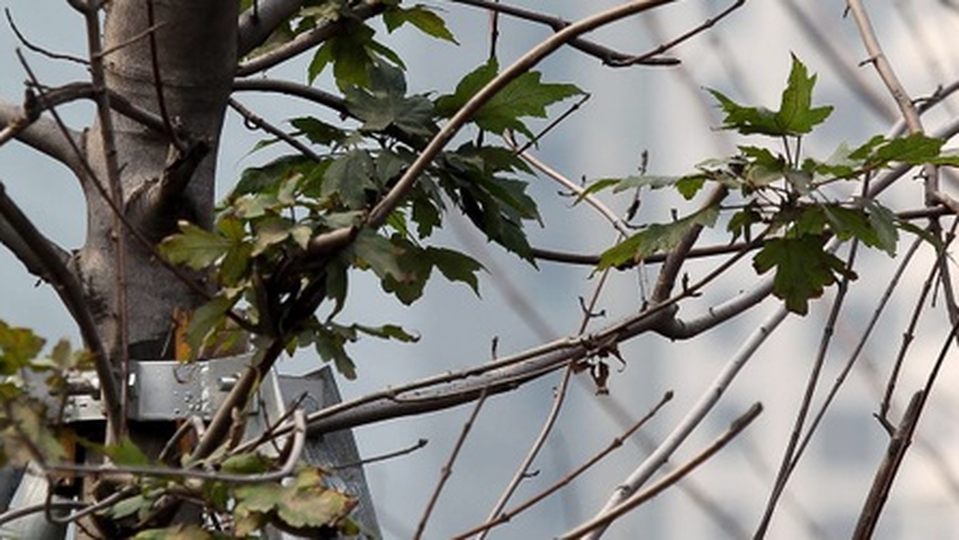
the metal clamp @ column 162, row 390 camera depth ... 2.16 m
